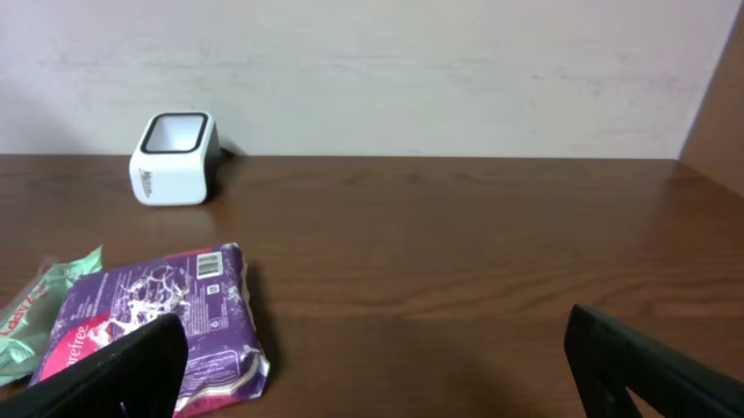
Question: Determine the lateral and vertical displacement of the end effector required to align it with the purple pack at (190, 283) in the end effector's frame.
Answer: left by 12.8 cm, down by 8.9 cm

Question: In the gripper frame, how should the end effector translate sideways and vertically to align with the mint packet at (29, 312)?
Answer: left by 23.2 cm, down by 10.0 cm

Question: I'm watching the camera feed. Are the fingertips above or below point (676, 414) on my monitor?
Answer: above

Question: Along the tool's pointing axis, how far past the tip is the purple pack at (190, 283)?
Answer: 14.7 cm

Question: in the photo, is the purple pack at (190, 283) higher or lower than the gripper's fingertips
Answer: higher

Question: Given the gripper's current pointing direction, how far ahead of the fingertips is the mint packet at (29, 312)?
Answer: 12.8 cm

